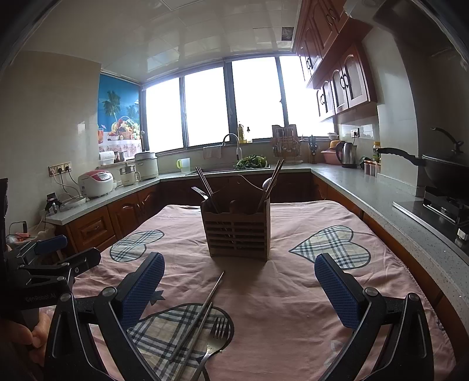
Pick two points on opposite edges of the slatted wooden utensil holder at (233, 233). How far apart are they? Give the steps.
Actual size: about 19.2 cm
Opposite edges: (234, 256), (236, 176)
Apparent size = sqrt((236 - 234)^2 + (256 - 176)^2) = 80 px
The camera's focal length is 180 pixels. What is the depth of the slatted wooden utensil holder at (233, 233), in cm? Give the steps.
Distance = focal length * actual size / apparent size = 180 * 19.2 / 80 = 43.2 cm
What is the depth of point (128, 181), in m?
1.55
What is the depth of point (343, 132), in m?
1.76
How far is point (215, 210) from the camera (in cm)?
43.8
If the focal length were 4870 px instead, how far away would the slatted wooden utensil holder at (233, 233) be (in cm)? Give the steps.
Distance = focal length * actual size / apparent size = 4870 * 19.2 / 80 = 1168.8 cm
